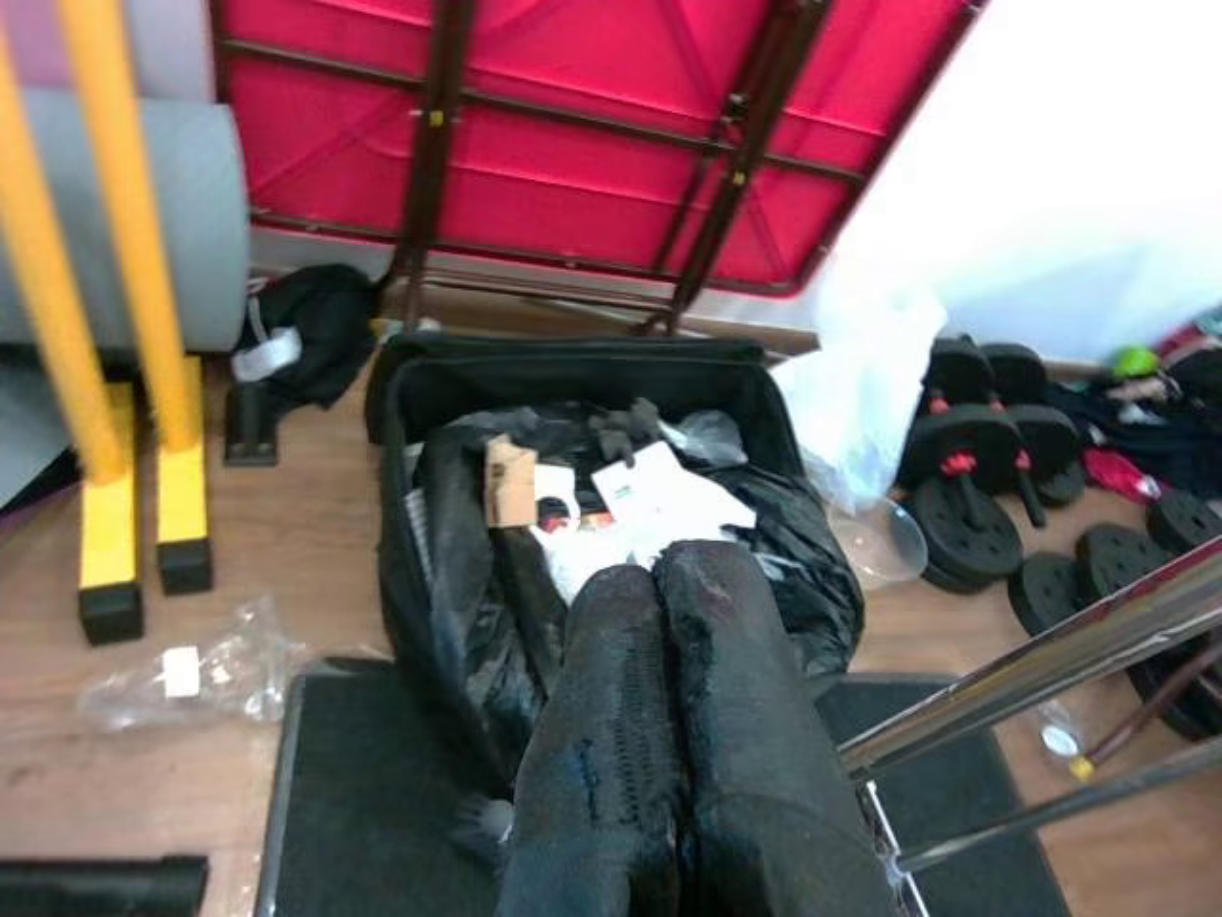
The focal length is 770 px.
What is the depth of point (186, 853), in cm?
68.9
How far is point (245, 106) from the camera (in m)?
0.821
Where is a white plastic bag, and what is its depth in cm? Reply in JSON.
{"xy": [850, 392], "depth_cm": 120.1}
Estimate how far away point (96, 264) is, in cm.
69.1
